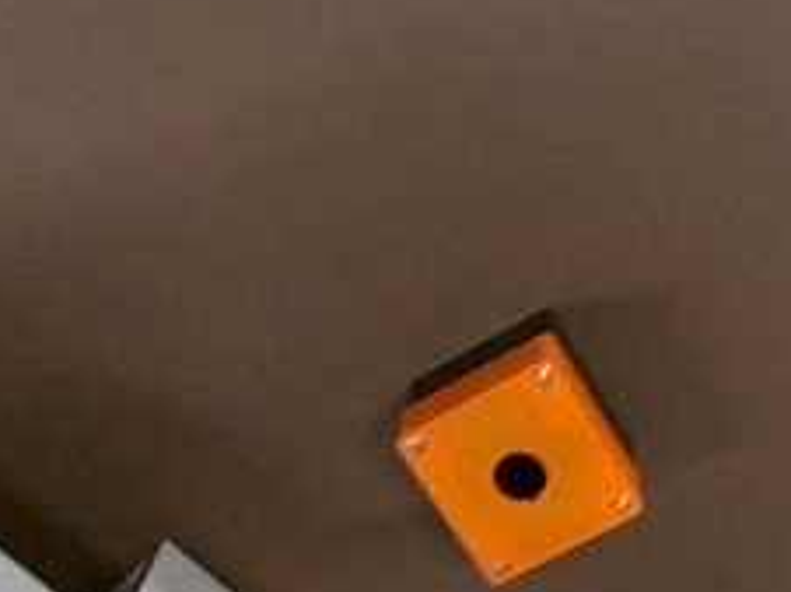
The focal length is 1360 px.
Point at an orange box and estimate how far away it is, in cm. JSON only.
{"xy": [509, 439], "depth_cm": 53.9}
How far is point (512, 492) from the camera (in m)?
0.552
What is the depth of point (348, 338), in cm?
58.9
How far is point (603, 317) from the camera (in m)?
0.579
